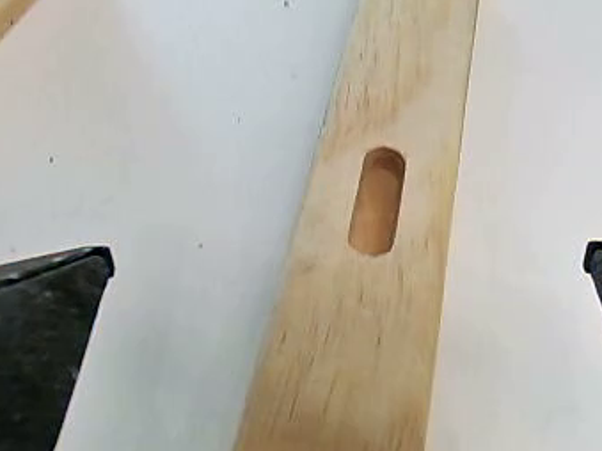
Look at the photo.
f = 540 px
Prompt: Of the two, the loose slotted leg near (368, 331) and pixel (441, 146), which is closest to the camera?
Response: the loose slotted leg near (368, 331)

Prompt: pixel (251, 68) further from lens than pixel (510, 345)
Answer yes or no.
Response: yes

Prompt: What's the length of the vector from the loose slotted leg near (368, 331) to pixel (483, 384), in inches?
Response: 1.4 in

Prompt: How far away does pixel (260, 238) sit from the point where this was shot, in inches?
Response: 5.8 in

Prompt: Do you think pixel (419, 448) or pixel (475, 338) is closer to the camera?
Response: pixel (419, 448)

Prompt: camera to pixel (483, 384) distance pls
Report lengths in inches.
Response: 4.9 in

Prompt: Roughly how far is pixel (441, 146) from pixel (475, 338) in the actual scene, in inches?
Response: 1.9 in

